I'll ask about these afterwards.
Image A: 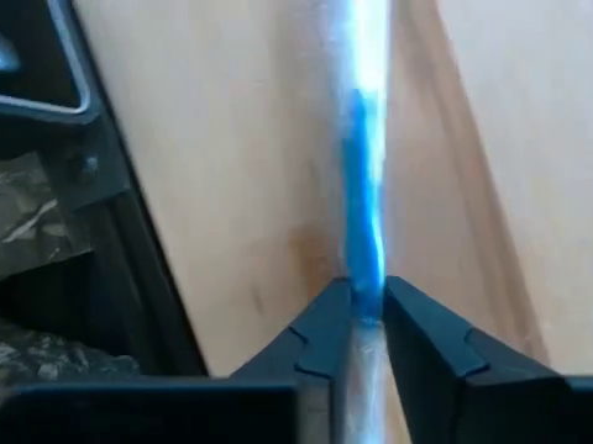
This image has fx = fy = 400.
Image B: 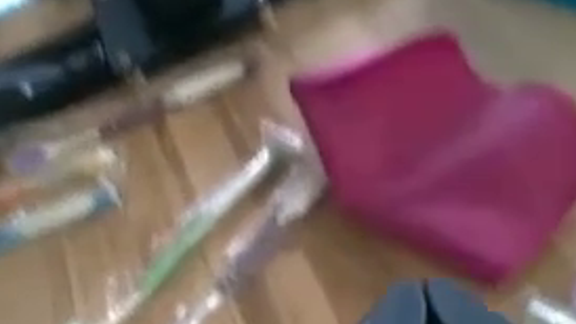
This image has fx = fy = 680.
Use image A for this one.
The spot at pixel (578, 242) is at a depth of 9 cm.
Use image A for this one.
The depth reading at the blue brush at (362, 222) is 9 cm.
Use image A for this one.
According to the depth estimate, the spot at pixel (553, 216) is 9 cm from the camera.
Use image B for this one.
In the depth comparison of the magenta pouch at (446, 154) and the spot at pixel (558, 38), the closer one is the magenta pouch at (446, 154).
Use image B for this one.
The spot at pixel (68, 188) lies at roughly 46 cm from the camera.
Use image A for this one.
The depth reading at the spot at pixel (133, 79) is 10 cm.
